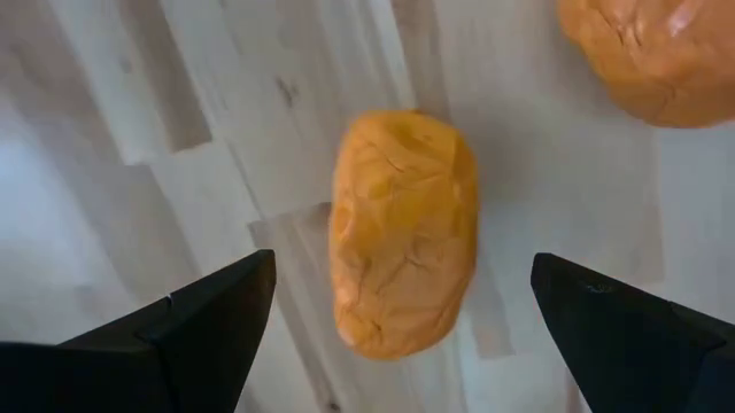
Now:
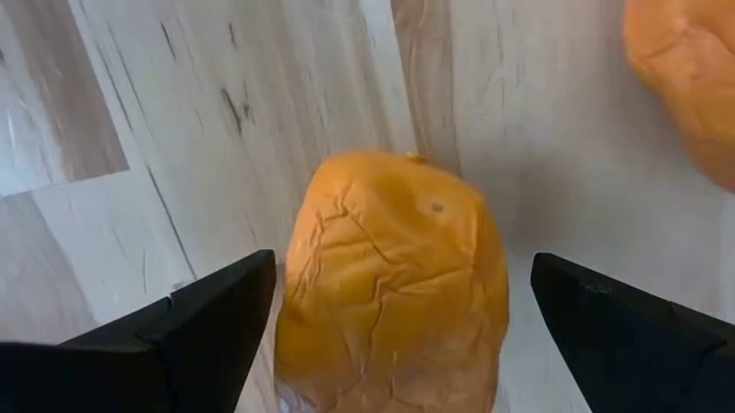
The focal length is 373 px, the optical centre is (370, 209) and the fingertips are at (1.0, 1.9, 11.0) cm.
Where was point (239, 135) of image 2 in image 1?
[290, 109]
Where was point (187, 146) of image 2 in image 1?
[254, 120]
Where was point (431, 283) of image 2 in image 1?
[426, 181]
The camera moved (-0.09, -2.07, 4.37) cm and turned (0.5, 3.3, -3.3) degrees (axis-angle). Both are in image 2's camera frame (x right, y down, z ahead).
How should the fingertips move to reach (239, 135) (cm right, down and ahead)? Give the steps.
Match in image 1: (290, 109)
Lens distortion: small
Without the rotation = (290, 109) rotated by (-0.5, -3.3, 3.3) degrees = (273, 106)
Shift in x = 273 − 239 = 34 px
Pixels from centre = 273 − 370 = -97 px
Depth = (focal length × move right − pixels from centre × move ahead) ÷ shift = (373 × (-0.09) − (-97) × 4.37) ÷ 34 = (-33.57 − (-423.89)) ÷ 34 = 390.32 ÷ 34 = 11.5 cm
Right of the camera = (x − centre x) × depth ÷ focal length = (239 − 370) × 11.5 ÷ 373 = -4.0 cm
Down from the camera = (y − centre y) × depth ÷ focal length = (135 − 209) × 11.5 ÷ 373 = -2.3 cm
Offset = (right, down, depth) − fingertips = (-4.0, -2.3, 11.5) − (1.0, 1.9, 11.0) = (-5.0, -4.2, 0.5) cm
Between the fingers? no
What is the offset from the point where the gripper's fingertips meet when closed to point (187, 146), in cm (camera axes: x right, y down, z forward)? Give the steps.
Match in image 1: (254, 120)
Lens distortion: small
Without the rotation = (254, 120) rotated by (-0.5, -3.3, 3.3) degrees = (236, 114)
Shift in x = 236 − 187 = 49 px
Pixels from centre = 236 − 370 = -134 px
Depth = (focal length × move right − pixels from centre × move ahead) ÷ shift = (373 × (-0.09) − (-134) × 4.37) ÷ 49 = (-33.57 − (-585.58)) ÷ 49 = 552.01 ÷ 49 = 11.3 cm
Right of the camera = (x − centre x) × depth ÷ focal length = (187 − 370) × 11.3 ÷ 373 = -5.5 cm
Down from the camera = (y − centre y) × depth ÷ focal length = (146 − 209) × 11.3 ÷ 373 = -1.9 cm
Offset = (right, down, depth) − fingertips = (-5.5, -1.9, 11.3) − (1.0, 1.9, 11.0) = (-6.5, -3.8, 0.3) cm
Between the fingers? no
